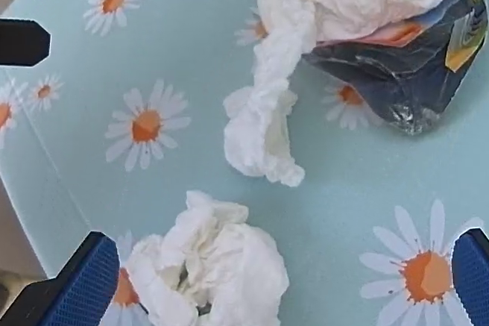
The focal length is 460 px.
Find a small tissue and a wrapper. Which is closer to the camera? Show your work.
Small tissue: at (219, 289), depth ~ 18.5 cm
Wrapper: at (402, 72), depth ~ 20.5 cm
Depths: 18.5 < 20.5
Answer: small tissue
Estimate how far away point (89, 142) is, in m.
0.28
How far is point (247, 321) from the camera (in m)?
0.17
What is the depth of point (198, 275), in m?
0.19
